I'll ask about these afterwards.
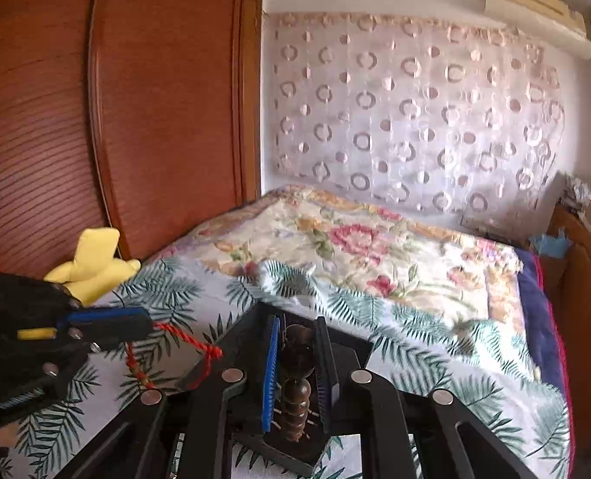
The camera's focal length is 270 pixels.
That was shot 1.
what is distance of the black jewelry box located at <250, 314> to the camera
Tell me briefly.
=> 26 centimetres.
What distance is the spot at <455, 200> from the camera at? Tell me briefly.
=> 169 centimetres.
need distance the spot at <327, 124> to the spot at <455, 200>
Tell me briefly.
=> Straight line: 112 centimetres.
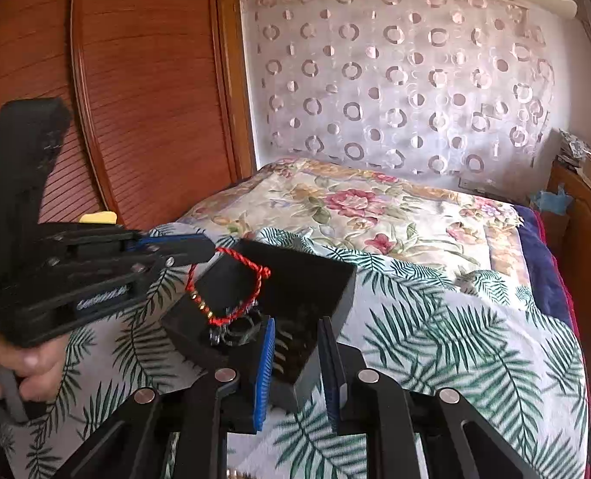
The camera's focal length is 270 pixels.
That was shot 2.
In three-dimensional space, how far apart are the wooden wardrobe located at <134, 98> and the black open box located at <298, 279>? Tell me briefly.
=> Estimated: 94 centimetres.
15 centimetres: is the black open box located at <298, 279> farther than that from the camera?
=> Yes.
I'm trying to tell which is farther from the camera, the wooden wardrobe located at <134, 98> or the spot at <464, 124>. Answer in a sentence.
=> The spot at <464, 124> is farther.
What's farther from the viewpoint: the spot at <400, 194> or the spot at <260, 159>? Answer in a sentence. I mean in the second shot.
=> That's the spot at <260, 159>.
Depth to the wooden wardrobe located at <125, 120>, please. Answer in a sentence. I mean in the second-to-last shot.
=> The wooden wardrobe located at <125, 120> sits about 69 centimetres away.
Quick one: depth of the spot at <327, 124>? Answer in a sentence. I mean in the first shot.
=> Its depth is about 192 centimetres.
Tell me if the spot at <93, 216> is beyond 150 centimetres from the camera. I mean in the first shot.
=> No.
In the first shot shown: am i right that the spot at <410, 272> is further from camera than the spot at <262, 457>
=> Yes.
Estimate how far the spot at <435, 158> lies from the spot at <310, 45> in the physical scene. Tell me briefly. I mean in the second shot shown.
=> About 125 centimetres apart.
